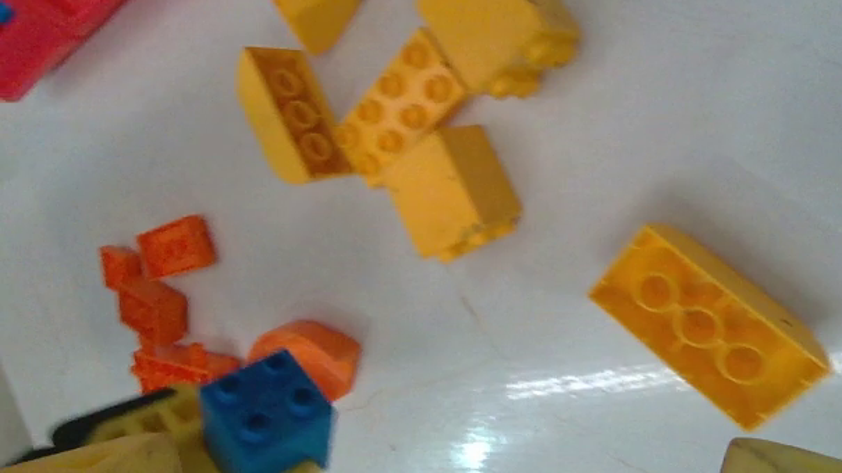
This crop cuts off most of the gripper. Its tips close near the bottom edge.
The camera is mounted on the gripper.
**Question:** Find the depth of the curved orange lego at (x=326, y=354). Tell me briefly.
**Answer:** Maybe 0.274 m.

**Question:** gripper axis vs the curved orange lego at (x=326, y=354): inside 0.05 m? (Y/N)
**Answer:** N

**Question:** With a tolerance of 0.04 m, is the gripper pointed at the yellow brick at (x=738, y=344)? (Y/N)
**Answer:** N

**Question:** Project the fingertip-to-yellow brick at (x=738, y=344) vector onto the approach axis: how long is it? Tell me briefly.
**Answer:** That'd be 0.063 m.

